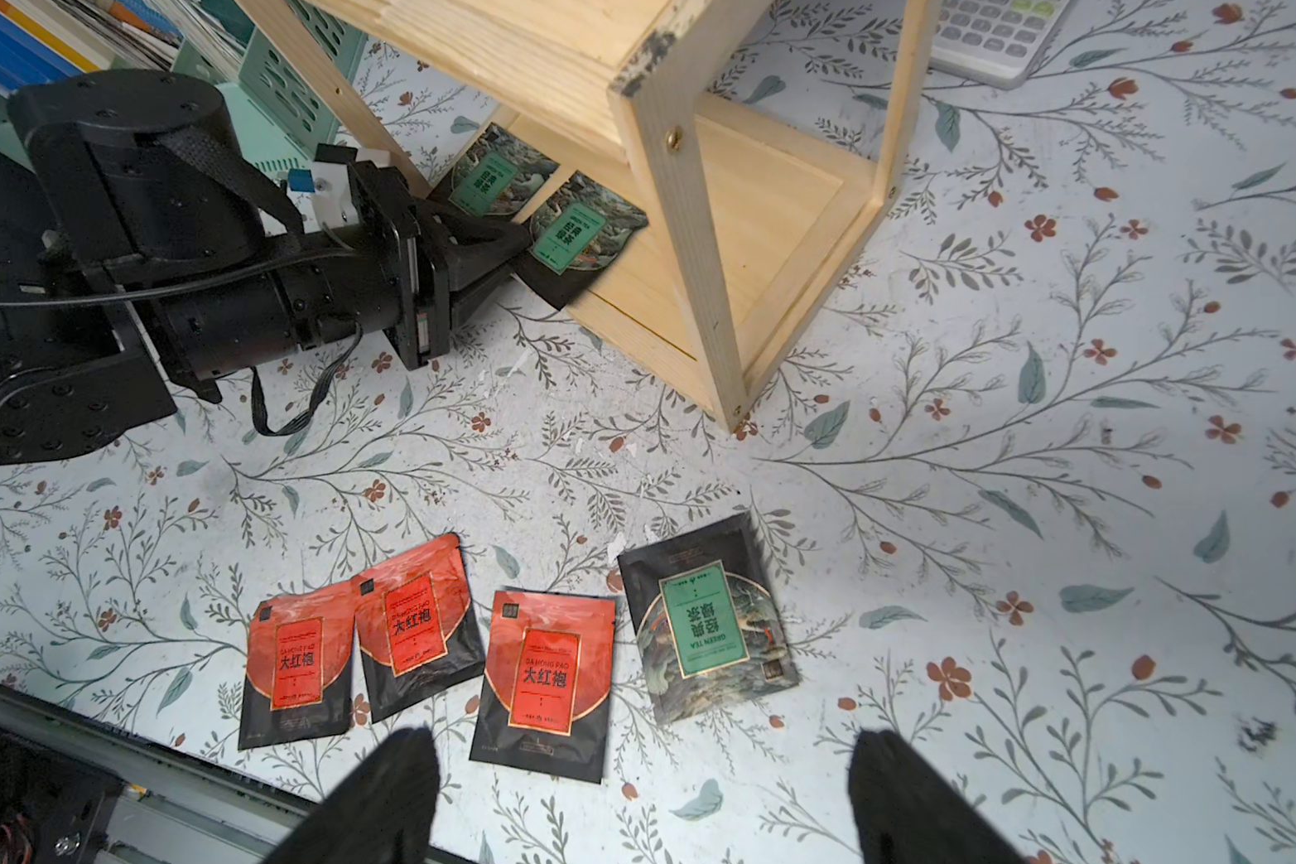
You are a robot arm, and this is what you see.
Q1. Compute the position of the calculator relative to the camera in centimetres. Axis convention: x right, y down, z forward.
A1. (24.0, -27.4, 37.1)

